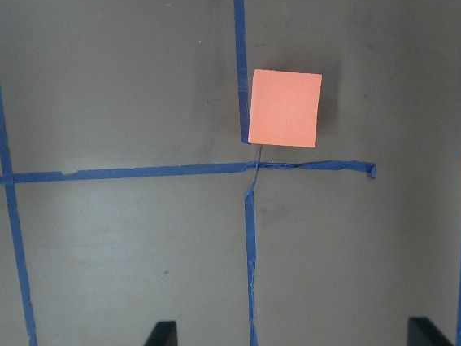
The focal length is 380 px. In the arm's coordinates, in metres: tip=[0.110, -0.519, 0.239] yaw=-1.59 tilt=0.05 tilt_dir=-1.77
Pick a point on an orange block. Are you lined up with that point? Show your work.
Orange block: pixel (284, 97)
Spot straight below the gripper: (263, 220)
Offset right in the picture ≈ 0.017 m
Offset up in the picture ≈ 0.119 m
Picture right, in the arm's axes = (cos(yaw), sin(yaw)) = (cos(-1.59), sin(-1.59)) = (-0.019, -1.000)
Picture up, in the arm's axes = (-sin(yaw), cos(yaw)) = (1.000, -0.019)
Move = offset right × picture right + offset up × picture up = 0.017 × (-0.019, -1.000) + 0.119 × (1.000, -0.019) = (0.119, -0.019) m
New position = tip + move = (0.110, -0.519) + (0.119, -0.019) = (0.229, -0.538) m
Distance to move = √(0.119² + (-0.019)²) = 0.121 m
Lined up (within 0.02 m)? 0.121 ≥ 0.02, so no
